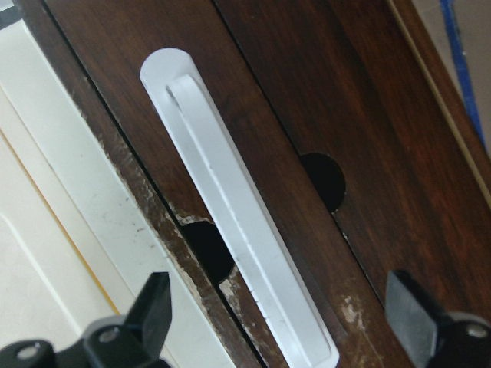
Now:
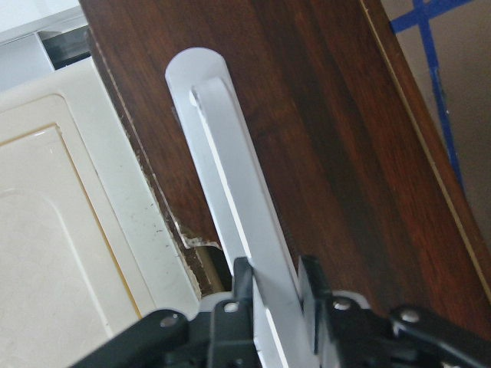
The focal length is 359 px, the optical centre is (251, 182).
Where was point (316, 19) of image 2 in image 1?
out of view
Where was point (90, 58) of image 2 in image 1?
[22, 22]
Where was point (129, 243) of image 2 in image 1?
[104, 249]
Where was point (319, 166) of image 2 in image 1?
[322, 131]
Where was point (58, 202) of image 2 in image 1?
[7, 210]
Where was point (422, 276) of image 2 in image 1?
[446, 244]
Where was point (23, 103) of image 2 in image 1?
out of view
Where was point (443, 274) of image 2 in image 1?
[467, 239]
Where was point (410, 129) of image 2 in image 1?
[421, 77]
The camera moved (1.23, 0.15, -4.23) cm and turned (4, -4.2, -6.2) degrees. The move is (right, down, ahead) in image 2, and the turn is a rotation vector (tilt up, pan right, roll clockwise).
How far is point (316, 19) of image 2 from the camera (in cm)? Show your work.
In image 1: out of view, so can't triangulate
Depth by eye ~ 25.7 cm
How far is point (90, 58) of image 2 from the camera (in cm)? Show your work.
In image 1: (22, 22)
Lens distortion: small
Corrected for the turn = (22, 22) rotated by (-4, 4.2, 6.2) degrees = (79, 36)
Disparity in y = 36 - 58 = -22 px
Pixels from centre = 36 - 182 = -146 px
Depth = (focal length * move down - pixels from centre * move ahead) / disparity = (359 * 0.15 - (-146) * (-4.23)) / (-22) = (53.85 - 617.58) / (-22) = -563.73 / (-22) = 25.6 cm
